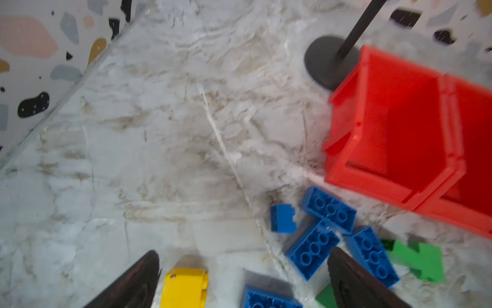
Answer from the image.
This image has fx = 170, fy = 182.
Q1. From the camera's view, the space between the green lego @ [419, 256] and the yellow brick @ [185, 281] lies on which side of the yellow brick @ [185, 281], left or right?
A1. right

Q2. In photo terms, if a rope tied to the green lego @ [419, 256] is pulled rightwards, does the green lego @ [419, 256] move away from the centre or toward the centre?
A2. away from the centre

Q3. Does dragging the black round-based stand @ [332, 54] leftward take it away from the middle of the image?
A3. no

